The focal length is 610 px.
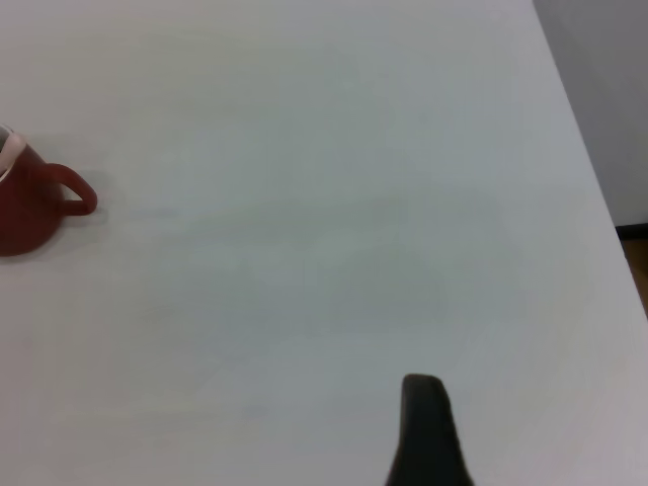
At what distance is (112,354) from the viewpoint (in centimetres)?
49.4

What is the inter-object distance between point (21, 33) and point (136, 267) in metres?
0.32

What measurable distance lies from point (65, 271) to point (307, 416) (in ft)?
0.79

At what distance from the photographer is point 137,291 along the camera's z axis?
52.1 centimetres

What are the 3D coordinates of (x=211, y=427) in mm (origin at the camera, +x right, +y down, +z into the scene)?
(-81, 135, 466)

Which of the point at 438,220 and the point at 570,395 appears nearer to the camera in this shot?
the point at 570,395

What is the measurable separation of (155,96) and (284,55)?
0.14 meters

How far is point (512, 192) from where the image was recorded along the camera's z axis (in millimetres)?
573

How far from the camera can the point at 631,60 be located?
0.88 meters

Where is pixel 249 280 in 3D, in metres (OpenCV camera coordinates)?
(-0.059, 0.028, 0.526)

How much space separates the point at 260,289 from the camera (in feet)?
1.71

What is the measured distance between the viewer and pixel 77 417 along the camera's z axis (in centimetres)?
47.0

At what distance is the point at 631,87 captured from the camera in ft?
3.03

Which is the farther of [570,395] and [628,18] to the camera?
[628,18]

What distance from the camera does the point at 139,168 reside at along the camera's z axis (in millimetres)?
583

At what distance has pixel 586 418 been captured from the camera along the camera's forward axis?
47.3 centimetres

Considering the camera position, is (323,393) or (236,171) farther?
(236,171)

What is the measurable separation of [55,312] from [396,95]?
0.38 metres

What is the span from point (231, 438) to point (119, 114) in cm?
34.1

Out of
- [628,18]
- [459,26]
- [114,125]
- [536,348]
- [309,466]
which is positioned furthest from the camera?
[628,18]

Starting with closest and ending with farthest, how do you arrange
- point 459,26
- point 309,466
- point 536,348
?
1. point 309,466
2. point 536,348
3. point 459,26

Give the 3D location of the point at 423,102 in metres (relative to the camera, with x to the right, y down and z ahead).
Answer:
(0.106, -0.147, 0.625)

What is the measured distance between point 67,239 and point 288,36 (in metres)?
0.32
